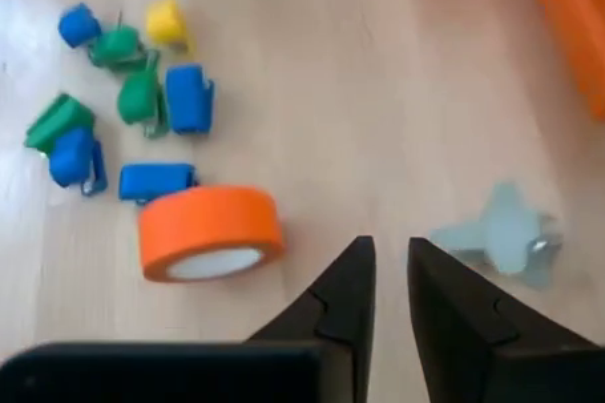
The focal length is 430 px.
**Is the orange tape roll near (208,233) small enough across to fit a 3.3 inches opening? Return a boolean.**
true

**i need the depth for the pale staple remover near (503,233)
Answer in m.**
0.184 meters

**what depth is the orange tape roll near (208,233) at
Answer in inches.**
6.5 inches

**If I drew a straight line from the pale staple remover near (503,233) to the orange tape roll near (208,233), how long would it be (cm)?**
12.1 centimeters

